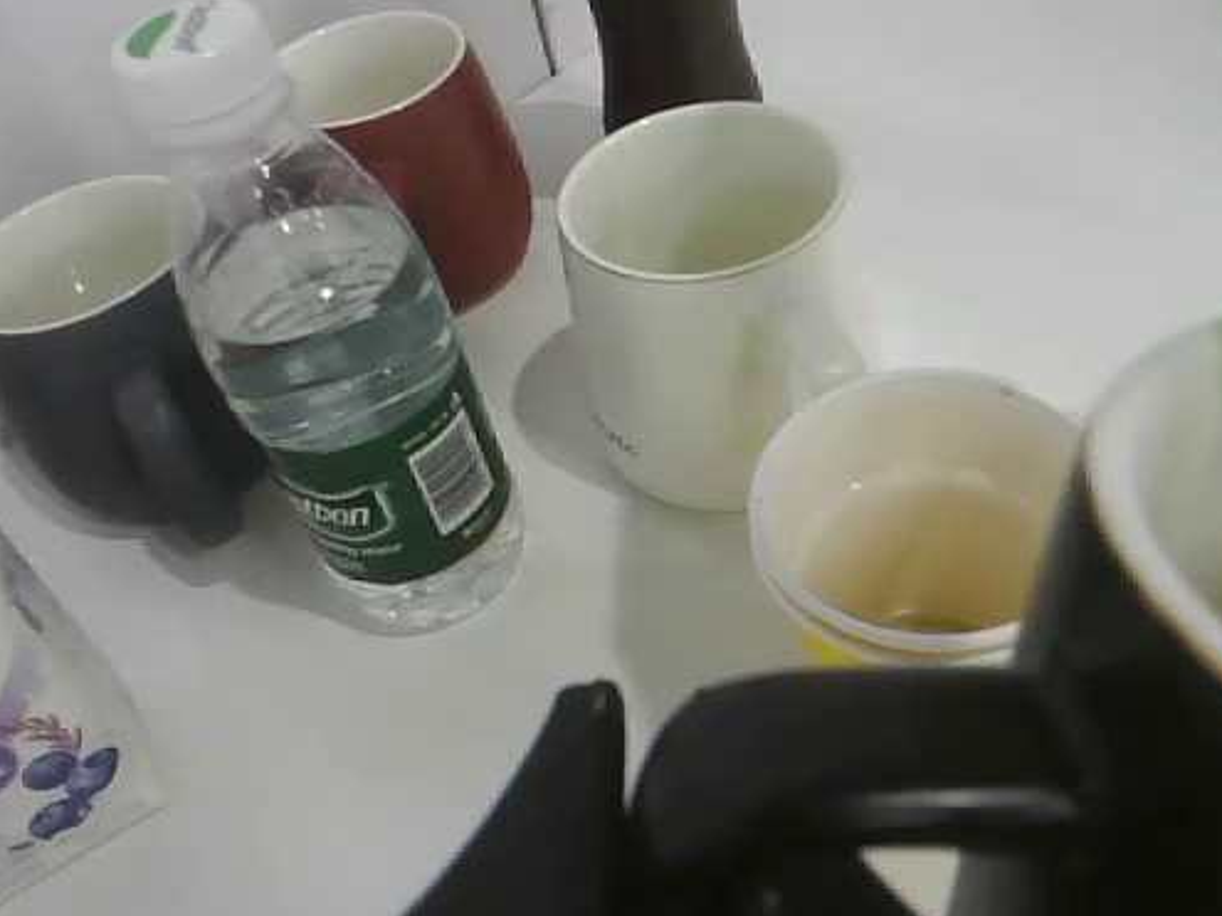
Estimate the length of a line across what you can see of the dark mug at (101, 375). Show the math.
Actual size ≈ 11.2 cm
Endpoints: (44, 197), (150, 527)
Size in pixels = √((150 - 44)² + (527 - 197)²) = 347 px
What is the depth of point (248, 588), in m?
0.372
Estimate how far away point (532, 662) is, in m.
0.333
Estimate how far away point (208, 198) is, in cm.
26.4
